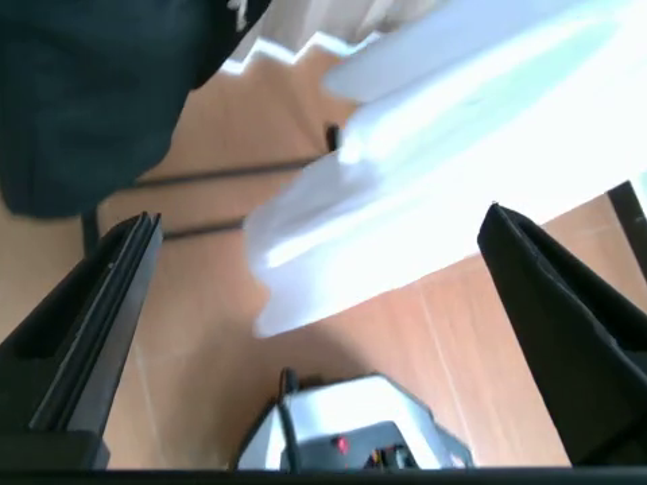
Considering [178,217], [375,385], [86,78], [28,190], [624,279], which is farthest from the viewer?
[624,279]

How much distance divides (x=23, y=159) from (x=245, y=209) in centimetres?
87.8

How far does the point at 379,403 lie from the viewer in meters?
1.021

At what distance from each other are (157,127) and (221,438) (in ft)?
2.920

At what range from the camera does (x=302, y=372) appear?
1.230m

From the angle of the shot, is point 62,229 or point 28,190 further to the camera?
point 62,229

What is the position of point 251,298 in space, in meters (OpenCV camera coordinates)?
(-0.206, 0.159, 1.250)

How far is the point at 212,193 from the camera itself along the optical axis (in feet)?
4.233

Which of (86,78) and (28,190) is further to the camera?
(28,190)

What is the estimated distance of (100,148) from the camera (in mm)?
488

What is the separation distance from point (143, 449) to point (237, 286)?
19.14 inches

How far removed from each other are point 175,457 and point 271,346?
373 millimetres

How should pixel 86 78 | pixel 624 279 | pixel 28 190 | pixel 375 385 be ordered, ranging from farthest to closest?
pixel 624 279 → pixel 375 385 → pixel 28 190 → pixel 86 78

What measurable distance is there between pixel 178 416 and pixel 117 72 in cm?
97.6

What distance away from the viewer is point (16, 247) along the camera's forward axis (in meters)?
1.124

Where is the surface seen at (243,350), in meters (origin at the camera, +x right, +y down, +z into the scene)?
(-0.223, 0.300, 1.214)

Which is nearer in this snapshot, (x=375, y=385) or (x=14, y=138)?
(x=14, y=138)

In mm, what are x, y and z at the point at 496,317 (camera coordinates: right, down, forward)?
(533, 231, 1413)

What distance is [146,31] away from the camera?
393mm

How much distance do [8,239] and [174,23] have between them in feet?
3.322

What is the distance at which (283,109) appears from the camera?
142.2cm

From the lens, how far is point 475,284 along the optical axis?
142.9 centimetres

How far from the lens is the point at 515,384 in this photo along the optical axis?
136.4 cm
